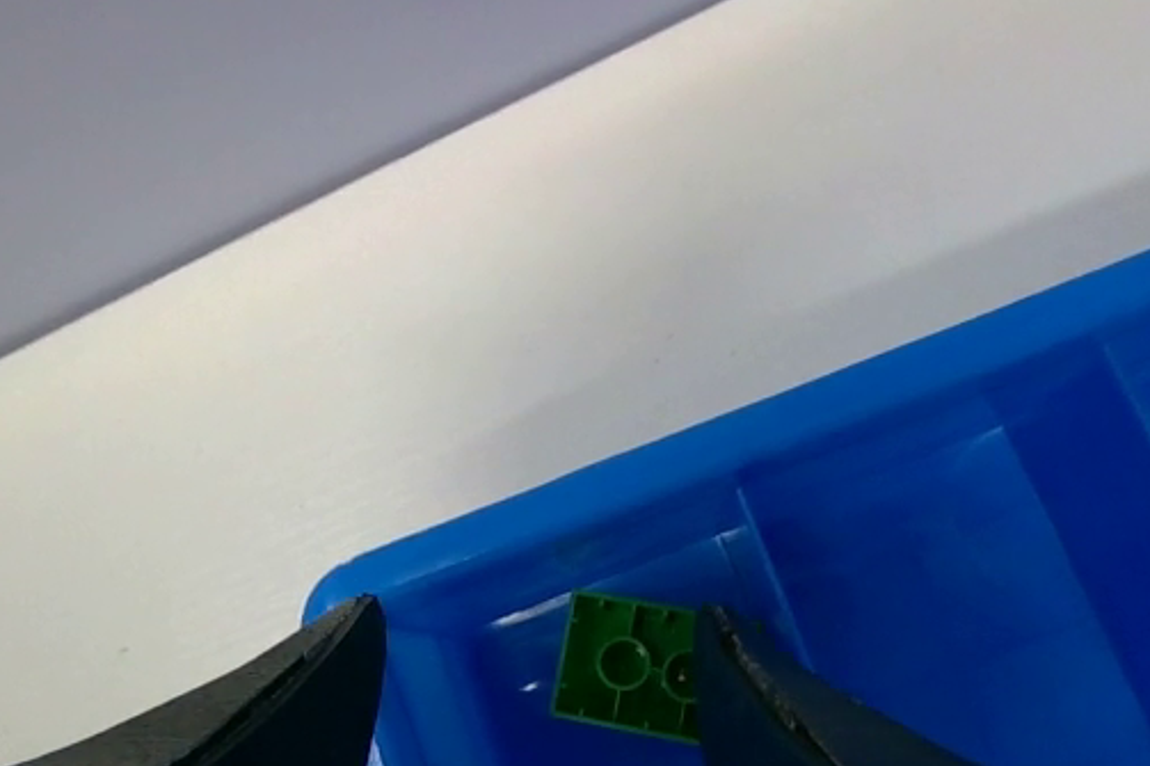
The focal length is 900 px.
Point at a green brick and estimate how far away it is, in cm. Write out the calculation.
Pixel: (627, 666)
Opposite edges: (623, 729), (643, 600)
Span in pixels = sqrt((643 - 623)**2 + (729 - 600)**2) = 131 px
True span ~ 3.2 cm
Distance = focal length * true span / span in pixels = 900 * 3.2 / 131 = 22.0 cm
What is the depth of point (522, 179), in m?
0.280
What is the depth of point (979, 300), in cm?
25.4
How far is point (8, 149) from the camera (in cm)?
22.6
